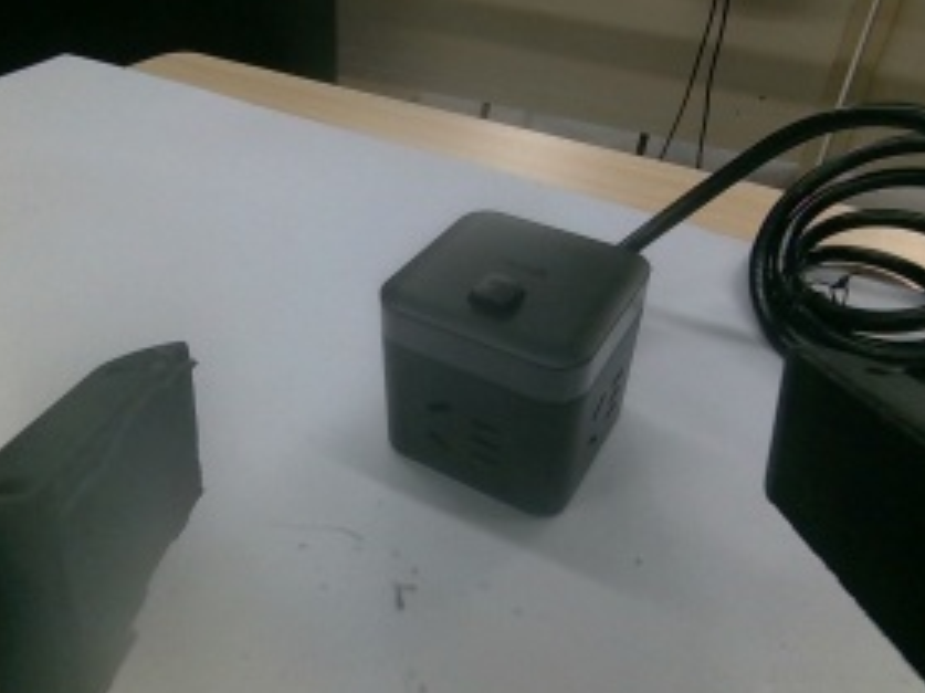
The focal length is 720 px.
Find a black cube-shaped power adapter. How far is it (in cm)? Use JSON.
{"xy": [512, 303], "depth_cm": 18.1}
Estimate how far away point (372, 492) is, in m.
0.210
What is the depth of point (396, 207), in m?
0.340
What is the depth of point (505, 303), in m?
0.180
